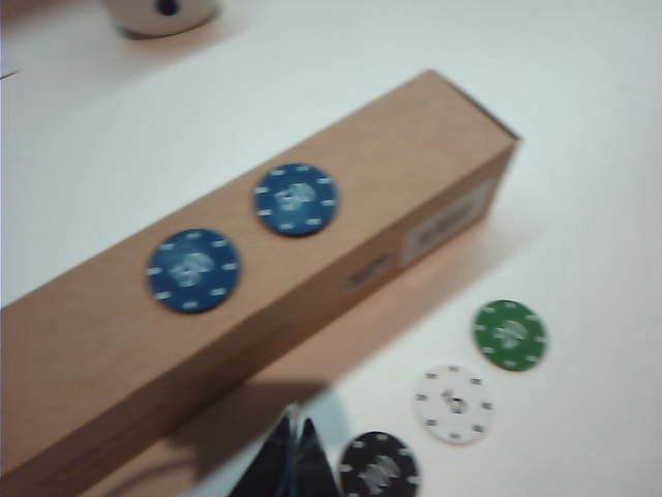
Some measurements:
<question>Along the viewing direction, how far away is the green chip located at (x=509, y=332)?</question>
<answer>25.5 centimetres</answer>
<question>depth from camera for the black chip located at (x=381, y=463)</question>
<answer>22.7 centimetres</answer>
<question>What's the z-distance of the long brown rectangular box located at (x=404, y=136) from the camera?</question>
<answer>23.3 centimetres</answer>
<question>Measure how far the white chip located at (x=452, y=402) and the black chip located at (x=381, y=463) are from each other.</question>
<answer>4.7 centimetres</answer>
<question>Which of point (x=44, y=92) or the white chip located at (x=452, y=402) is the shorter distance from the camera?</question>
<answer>the white chip located at (x=452, y=402)</answer>
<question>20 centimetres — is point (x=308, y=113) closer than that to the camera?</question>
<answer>nope</answer>
